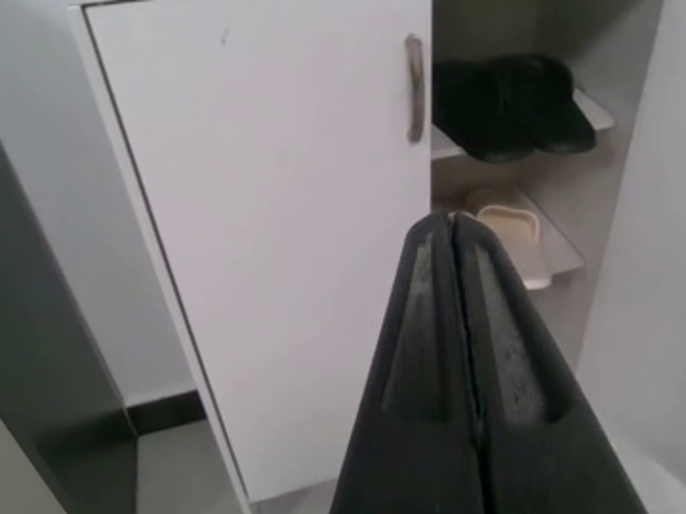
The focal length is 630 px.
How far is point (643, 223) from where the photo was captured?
25.30 inches

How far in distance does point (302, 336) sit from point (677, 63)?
1.382ft

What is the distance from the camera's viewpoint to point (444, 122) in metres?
0.634

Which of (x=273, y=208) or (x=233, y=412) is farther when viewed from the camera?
(x=233, y=412)

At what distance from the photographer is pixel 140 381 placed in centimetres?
96.6

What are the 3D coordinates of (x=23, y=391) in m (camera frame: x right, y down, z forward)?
(-0.308, 0.130, 0.640)

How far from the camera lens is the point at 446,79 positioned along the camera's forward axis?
672 mm

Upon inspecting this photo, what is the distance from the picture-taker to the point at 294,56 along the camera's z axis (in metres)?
0.452

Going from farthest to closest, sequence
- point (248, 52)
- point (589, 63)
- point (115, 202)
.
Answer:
point (115, 202), point (589, 63), point (248, 52)

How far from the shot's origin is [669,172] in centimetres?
58.8

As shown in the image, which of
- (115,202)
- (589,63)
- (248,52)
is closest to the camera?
(248,52)

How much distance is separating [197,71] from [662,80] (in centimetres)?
40.1

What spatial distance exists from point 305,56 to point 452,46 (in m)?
0.348

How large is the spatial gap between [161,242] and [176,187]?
0.178 feet

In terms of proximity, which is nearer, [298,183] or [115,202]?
[298,183]

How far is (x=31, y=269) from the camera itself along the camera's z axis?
72.5 cm

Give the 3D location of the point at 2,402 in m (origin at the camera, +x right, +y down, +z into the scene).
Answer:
(-0.304, 0.131, 0.595)

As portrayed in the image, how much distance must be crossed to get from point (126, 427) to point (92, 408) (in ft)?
0.472

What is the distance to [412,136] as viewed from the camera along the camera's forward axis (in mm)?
508

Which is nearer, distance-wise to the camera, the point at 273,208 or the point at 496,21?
the point at 273,208

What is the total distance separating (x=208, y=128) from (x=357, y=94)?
0.112m

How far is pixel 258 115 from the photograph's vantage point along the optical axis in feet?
1.552

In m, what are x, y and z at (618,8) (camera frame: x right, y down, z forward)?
(0.257, -0.233, 0.574)
